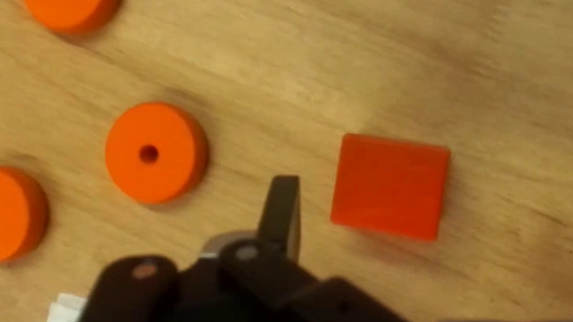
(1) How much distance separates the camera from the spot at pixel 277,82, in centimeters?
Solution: 21
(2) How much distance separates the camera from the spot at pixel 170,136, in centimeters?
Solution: 21
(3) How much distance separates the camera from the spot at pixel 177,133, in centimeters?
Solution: 21
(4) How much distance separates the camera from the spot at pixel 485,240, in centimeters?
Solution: 19
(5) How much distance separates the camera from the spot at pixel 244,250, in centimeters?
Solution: 12
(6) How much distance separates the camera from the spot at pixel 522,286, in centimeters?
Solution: 19
